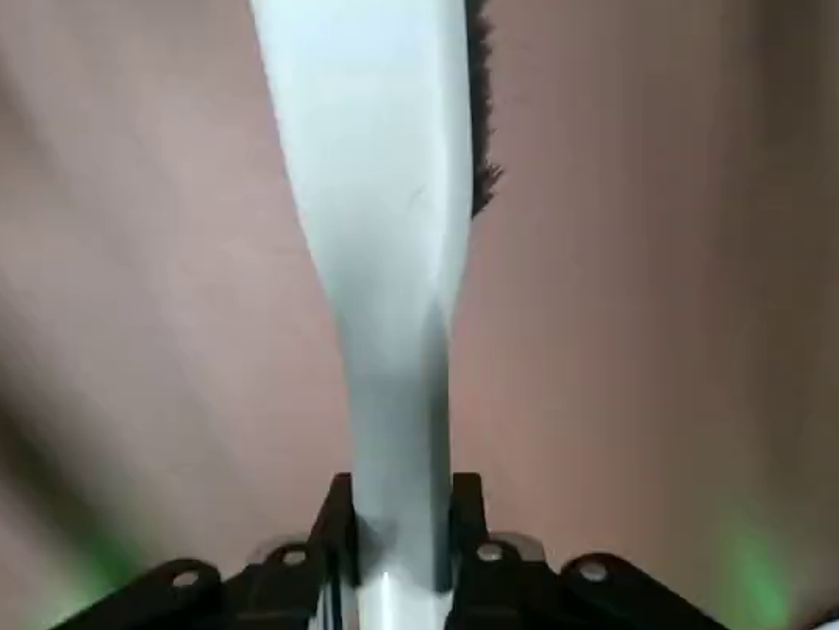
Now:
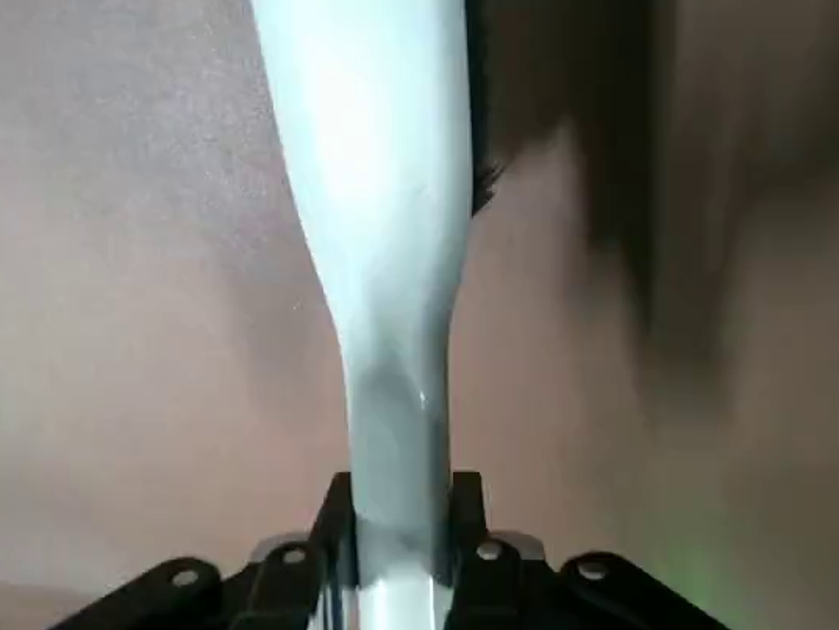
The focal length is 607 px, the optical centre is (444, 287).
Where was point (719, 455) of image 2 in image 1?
[740, 420]
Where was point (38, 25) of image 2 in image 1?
hidden
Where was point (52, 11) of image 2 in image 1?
hidden
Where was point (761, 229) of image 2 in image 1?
[732, 310]
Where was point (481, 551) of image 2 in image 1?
on the gripper
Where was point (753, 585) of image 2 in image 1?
[778, 494]
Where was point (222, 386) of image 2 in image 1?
[465, 438]
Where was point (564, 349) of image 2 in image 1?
[651, 381]
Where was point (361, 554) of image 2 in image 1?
moved
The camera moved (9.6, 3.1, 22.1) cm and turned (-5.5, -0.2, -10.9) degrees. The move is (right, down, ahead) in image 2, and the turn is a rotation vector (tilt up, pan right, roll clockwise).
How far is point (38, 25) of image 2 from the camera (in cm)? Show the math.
Match in image 1: hidden, so can't triangulate
Depth by eye ≈ 18.2 cm
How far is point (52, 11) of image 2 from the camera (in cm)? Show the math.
Match in image 1: hidden, so can't triangulate
Depth by eye ≈ 17.8 cm
